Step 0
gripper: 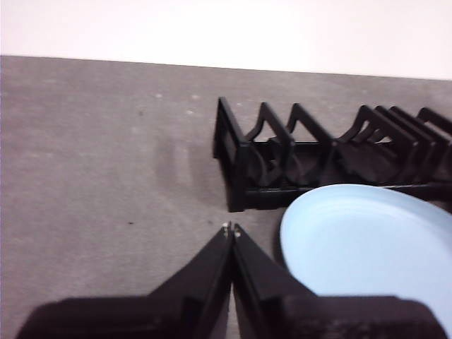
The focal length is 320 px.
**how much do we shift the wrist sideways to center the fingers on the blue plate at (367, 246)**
12.9 cm right or so.

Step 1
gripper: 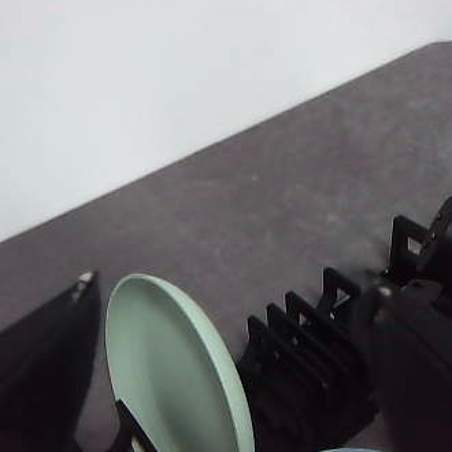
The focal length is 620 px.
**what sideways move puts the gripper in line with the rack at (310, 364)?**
6.9 cm right or so.

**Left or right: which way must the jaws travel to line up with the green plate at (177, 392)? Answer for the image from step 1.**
I'd say left.

